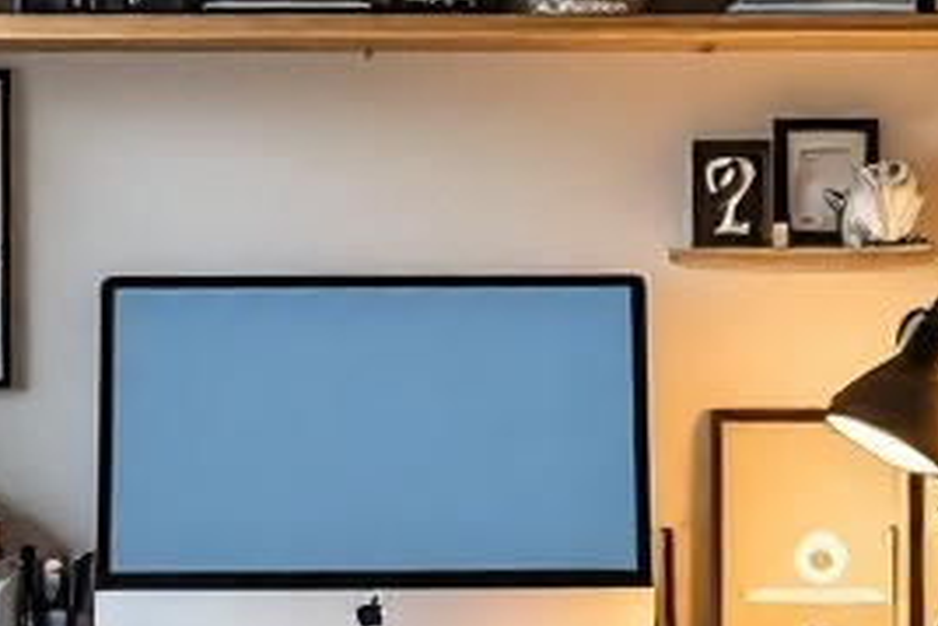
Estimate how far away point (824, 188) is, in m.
3.04
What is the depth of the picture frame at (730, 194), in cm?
302.1
